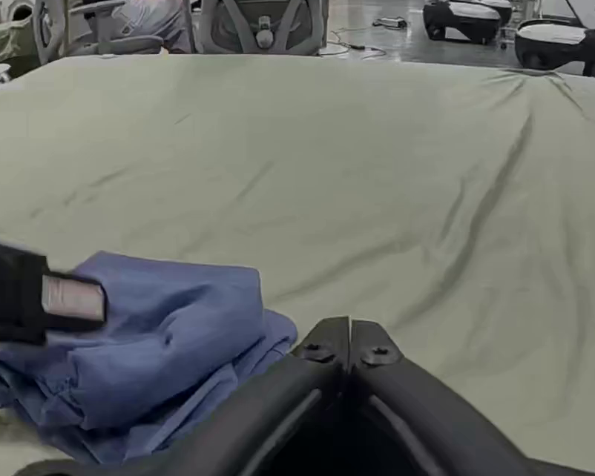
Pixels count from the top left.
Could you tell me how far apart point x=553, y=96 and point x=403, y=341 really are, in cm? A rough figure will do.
74 cm

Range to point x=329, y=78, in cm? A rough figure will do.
90 cm

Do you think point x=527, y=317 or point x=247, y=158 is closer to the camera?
point x=527, y=317

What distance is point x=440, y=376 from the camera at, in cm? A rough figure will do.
29 cm

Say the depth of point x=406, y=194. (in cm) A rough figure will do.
49 cm

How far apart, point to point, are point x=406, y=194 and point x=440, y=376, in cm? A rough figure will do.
25 cm

